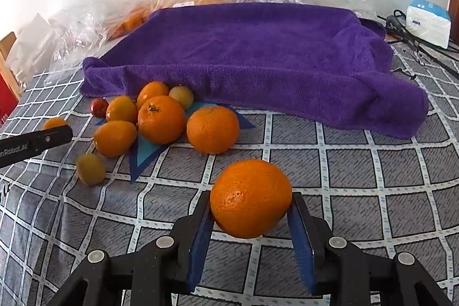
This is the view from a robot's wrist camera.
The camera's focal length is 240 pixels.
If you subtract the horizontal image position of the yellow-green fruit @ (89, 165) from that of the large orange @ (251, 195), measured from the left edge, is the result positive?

yes

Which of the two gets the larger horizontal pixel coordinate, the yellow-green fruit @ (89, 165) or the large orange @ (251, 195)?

the large orange

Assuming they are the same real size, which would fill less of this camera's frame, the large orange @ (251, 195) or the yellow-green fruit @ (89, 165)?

the yellow-green fruit

